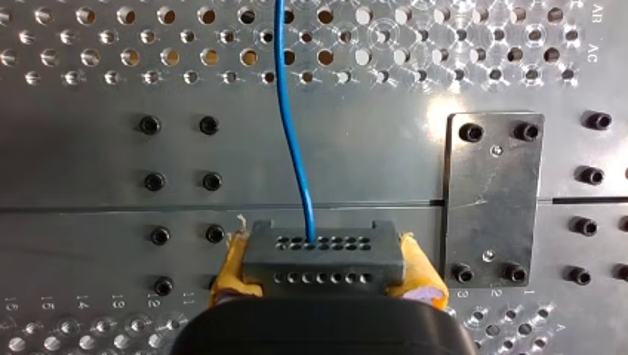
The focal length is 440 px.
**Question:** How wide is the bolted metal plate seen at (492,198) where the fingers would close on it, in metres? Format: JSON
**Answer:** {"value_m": 0.051}

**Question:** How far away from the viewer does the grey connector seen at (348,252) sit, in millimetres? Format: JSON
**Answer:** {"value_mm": 115}

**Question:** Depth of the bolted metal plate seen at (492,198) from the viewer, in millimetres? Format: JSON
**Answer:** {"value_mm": 249}

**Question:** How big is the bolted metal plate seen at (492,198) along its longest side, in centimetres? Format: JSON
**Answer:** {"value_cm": 10.0}

